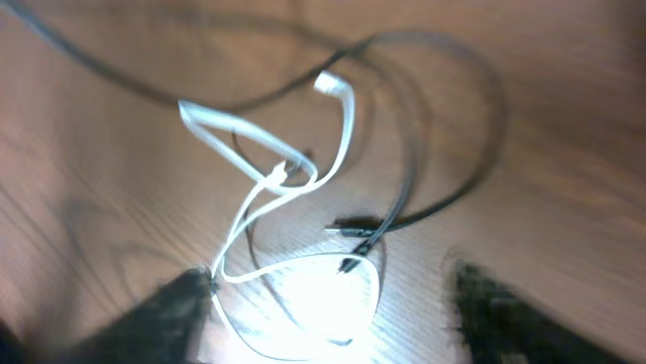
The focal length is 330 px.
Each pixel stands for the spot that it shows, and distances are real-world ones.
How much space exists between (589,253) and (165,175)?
32.8 cm

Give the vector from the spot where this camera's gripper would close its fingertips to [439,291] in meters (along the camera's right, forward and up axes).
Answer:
(0.080, 0.124, -0.040)

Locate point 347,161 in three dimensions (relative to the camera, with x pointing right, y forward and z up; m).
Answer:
(0.021, 0.246, 0.014)

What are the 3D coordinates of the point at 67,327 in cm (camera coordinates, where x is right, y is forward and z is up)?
(-26.3, 33.7, -15.2)

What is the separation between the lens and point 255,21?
28.1 cm

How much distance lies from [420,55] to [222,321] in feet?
0.858

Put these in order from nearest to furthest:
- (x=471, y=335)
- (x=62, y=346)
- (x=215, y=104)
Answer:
(x=471, y=335) < (x=215, y=104) < (x=62, y=346)

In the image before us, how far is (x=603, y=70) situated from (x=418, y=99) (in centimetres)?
10.8

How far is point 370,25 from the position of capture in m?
0.247

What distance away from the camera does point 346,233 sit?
24.3cm

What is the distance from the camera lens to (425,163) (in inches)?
8.95

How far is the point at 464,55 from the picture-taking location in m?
0.223

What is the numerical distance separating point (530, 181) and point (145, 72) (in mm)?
343

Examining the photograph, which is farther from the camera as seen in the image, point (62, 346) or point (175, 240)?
point (62, 346)

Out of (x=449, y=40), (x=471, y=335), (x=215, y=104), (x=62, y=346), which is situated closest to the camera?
(x=471, y=335)

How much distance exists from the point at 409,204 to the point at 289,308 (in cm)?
12.2

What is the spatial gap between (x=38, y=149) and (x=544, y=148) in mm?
490

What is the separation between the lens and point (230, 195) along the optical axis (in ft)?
0.915

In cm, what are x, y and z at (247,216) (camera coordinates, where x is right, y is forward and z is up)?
(-6.0, 27.2, -3.0)

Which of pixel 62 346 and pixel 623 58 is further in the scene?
pixel 62 346

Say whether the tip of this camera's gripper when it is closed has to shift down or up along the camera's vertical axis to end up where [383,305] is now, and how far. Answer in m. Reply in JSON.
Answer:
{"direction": "down", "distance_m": 0.054}

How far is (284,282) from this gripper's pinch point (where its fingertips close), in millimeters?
171

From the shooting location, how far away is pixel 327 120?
9.98 inches

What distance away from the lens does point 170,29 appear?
1.030 feet

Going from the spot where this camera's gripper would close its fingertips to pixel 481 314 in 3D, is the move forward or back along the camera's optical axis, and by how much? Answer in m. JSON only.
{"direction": "back", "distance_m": 0.019}

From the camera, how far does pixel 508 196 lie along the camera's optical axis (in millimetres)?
209
